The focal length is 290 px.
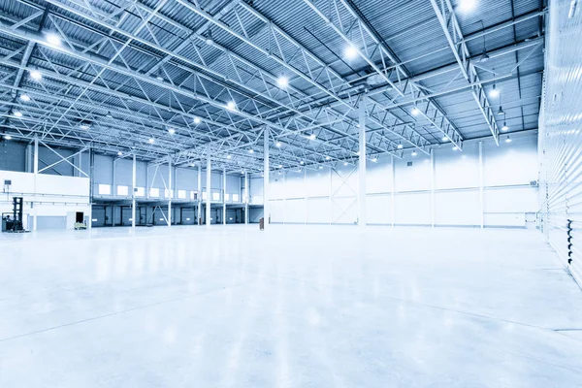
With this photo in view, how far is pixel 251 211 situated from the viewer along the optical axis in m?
52.6

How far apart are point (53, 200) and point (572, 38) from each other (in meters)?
37.6

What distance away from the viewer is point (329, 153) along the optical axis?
35531 mm

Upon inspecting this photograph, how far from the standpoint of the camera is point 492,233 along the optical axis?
19.3 metres

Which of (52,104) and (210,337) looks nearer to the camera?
(210,337)

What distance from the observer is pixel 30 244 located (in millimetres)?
12367

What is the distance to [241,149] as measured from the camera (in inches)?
1314

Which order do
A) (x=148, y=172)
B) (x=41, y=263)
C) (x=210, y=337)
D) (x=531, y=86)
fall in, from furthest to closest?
(x=148, y=172) > (x=531, y=86) > (x=41, y=263) > (x=210, y=337)

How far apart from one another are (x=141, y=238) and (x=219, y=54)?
35.7 feet

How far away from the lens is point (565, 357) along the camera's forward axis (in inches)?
93.6

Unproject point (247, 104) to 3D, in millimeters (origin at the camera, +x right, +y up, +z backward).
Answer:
(-3090, 6424, -20594)

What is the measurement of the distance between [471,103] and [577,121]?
61.2 ft

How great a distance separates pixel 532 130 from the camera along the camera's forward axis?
2503 centimetres

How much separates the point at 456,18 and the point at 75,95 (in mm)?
22224

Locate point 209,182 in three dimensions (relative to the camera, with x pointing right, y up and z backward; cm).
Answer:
(-824, 112, -2892)

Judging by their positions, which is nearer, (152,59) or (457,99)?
(152,59)

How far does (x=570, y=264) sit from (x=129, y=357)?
8.16m

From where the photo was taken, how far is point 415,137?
29.0 m

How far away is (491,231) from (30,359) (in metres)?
26.0

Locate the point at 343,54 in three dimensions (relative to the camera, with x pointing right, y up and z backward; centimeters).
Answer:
(261, 688, -1421)

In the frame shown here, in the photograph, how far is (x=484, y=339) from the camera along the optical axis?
2.71 meters

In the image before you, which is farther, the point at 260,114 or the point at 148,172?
the point at 148,172

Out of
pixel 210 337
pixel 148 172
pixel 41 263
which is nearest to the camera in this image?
pixel 210 337
